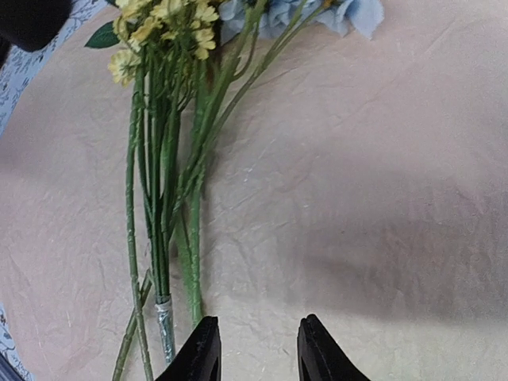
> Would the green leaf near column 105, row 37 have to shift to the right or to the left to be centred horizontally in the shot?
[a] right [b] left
a
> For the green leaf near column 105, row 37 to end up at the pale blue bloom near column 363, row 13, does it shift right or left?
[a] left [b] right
b
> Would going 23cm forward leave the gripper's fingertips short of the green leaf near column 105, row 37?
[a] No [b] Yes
a
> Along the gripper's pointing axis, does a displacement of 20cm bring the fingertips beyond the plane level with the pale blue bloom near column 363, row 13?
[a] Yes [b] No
a
